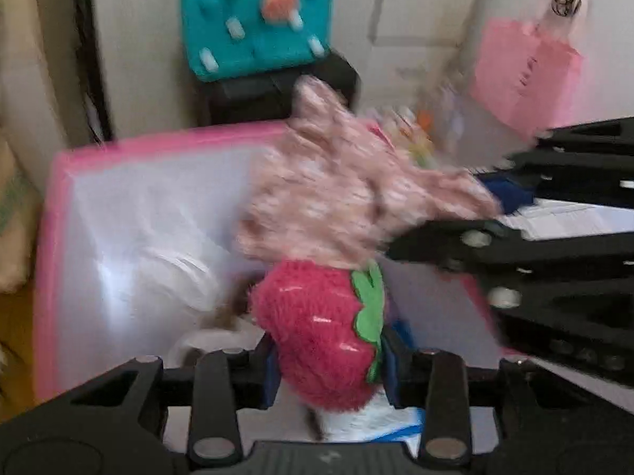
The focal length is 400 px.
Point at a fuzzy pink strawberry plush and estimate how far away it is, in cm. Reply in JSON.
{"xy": [319, 328], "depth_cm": 12.7}
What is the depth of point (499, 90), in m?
0.955
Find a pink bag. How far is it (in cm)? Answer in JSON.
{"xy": [525, 74], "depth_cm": 86.5}
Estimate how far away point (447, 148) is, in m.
1.239
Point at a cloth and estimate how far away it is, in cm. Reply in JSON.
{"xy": [345, 201], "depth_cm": 14.9}
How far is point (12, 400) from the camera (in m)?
0.718
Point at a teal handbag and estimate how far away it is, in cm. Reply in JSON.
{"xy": [255, 16], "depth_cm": 63.9}
